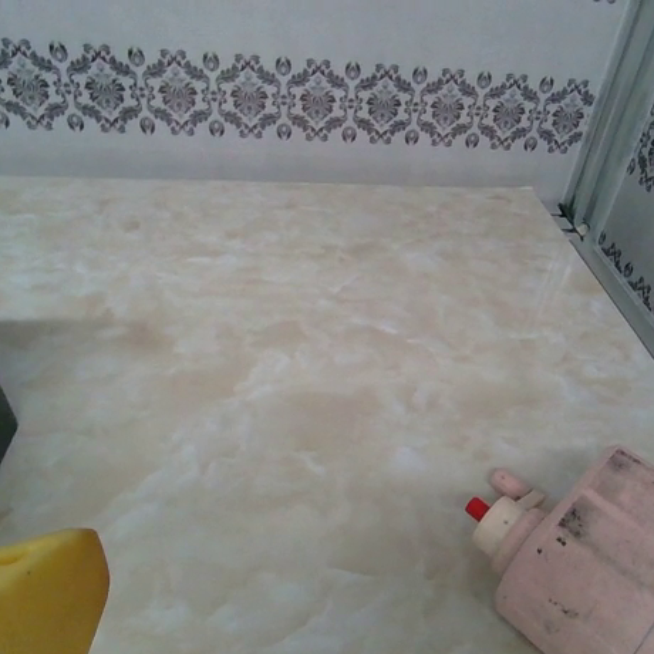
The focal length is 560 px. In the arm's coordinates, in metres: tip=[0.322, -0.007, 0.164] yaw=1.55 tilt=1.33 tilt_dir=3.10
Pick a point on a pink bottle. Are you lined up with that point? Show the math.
Pink bottle: pixel (594, 560)
Where the gripper would land, going straight down: below the picture
Offset right in the picture ≈ 0.087 m
Offset up in the picture ≈ 0.058 m
Picture right, in the arm's axes = (cos(yaw), sin(yaw)) = (cos(1.55), sin(1.55)) = (0.021, 1.000)
Picture up, in the arm's axes = (-sin(yaw), cos(yaw)) = (-1.000, 0.021)
Move = offset right * picture right + offset up * picture up = 0.087 * (0.021, 1.000) + 0.058 * (-1.000, 0.021) = (-0.056, 0.088) m
Goal = tip + move = (0.322, -0.007) + (-0.056, 0.088) = (0.266, 0.081) m
Length of the move = sqrt((-0.056)^2 + 0.088^2) = 0.104 m
Lined up (within 0.02 m)? 0.104 >= 0.02, so no
